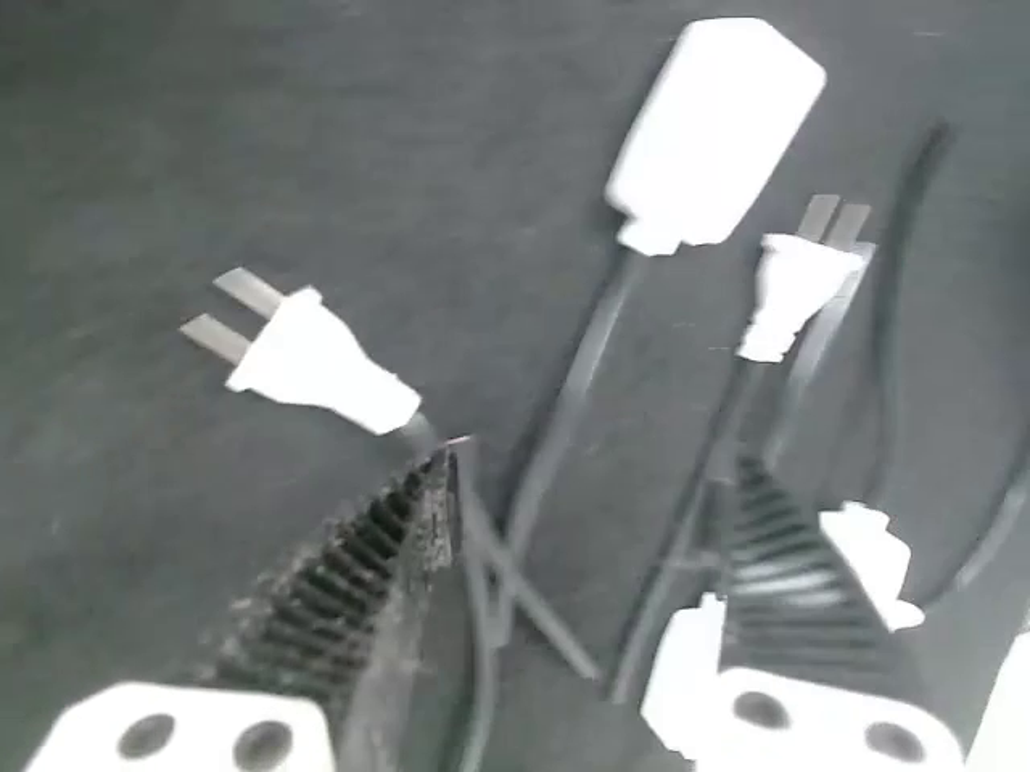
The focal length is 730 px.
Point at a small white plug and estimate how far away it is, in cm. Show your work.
Position in the image: (306, 361)
Opposite edges: (289, 402), (321, 298)
Apparent span = √((321 - 289)² + (402 - 298)²) = 109 px
Physical span ≈ 2.8 cm
Distance from the camera = focal length × physical span / apparent span = 730 × 2.8 / 109 = 18.8 cm
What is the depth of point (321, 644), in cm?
8.9
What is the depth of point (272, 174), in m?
0.169
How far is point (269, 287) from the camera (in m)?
0.175
